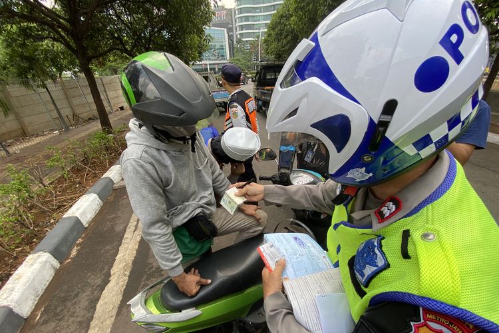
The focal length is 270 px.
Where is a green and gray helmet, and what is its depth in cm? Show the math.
Position in the image: (166, 94)
Opposite edges: (126, 65), (204, 118)
Size in the image = √((204 − 126)² + (118 − 65)²) = 94 px
Actual size ≈ 37.5 cm
Depth = focal length × actual size / size in the image = 270 × 37.5 / 94 = 107.7 cm
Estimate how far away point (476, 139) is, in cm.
157.5
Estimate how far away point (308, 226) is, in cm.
180.5
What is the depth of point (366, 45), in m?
0.78
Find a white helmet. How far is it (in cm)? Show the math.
Position in the image: (240, 143)
Opposite edges: (221, 142), (259, 144)
Size in the image = √((259 − 221)² + (144 − 142)²) = 38 px
Actual size ≈ 22.7 cm
Depth = focal length × actual size / size in the image = 270 × 22.7 / 38 = 161.3 cm
